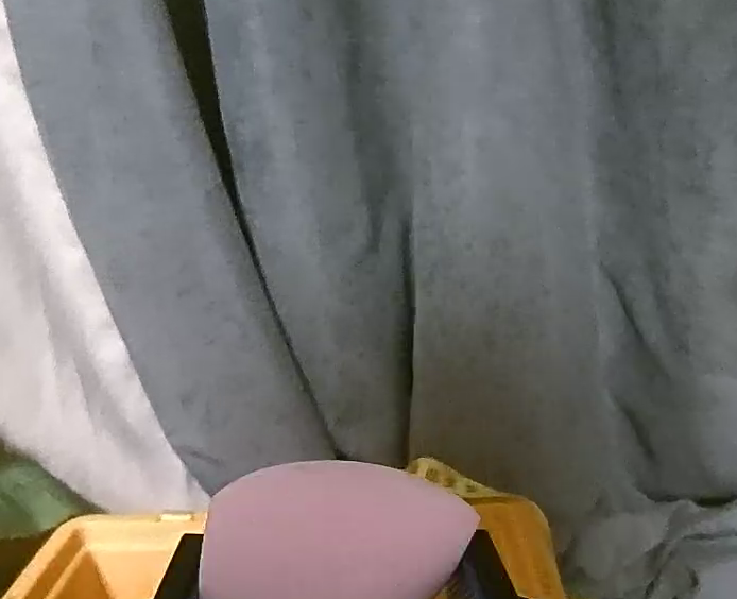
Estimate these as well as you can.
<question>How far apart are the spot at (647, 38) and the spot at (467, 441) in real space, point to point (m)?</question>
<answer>Around 0.26 meters.</answer>
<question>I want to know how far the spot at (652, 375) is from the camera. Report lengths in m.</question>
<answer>Around 0.41 meters.</answer>
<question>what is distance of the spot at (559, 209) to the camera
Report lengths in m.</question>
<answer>Around 0.34 meters.</answer>
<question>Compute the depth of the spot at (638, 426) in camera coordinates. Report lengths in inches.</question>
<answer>Around 17 inches.</answer>
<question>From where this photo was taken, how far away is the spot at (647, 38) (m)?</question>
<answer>Around 0.33 meters.</answer>
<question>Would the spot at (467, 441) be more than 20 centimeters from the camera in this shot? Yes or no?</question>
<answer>Yes.</answer>
